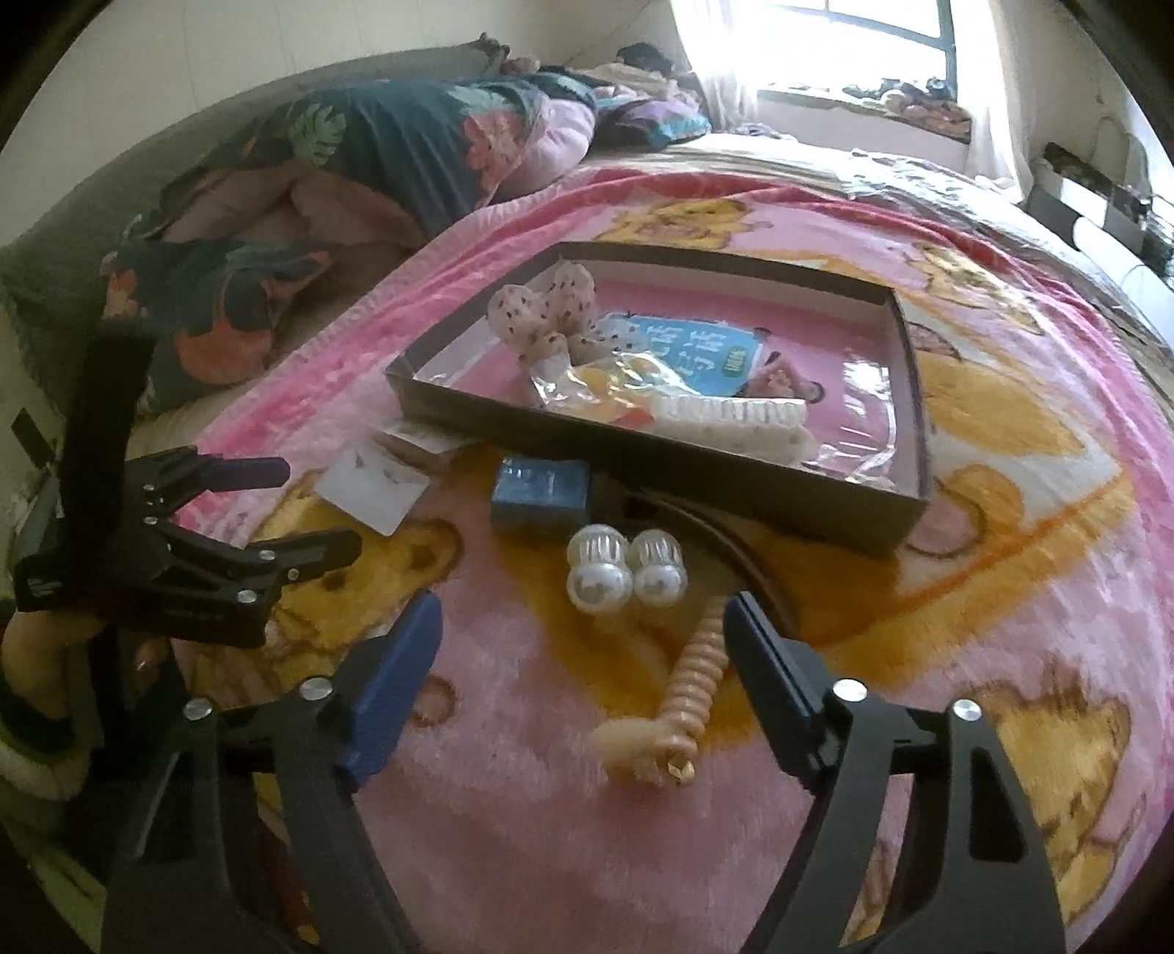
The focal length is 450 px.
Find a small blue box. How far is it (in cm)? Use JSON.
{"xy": [543, 493], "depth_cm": 19.2}
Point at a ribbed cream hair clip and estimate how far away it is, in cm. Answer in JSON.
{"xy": [682, 698], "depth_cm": 13.4}
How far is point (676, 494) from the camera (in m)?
0.205
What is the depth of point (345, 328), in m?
0.430
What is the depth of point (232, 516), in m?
0.251
